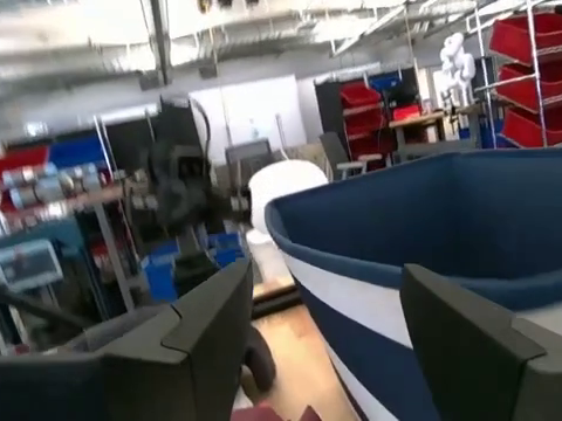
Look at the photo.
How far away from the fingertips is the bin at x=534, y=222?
approx 37.8 centimeters
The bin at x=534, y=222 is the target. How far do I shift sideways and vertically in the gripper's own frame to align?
right: 24.4 centimeters; down: 9.4 centimeters
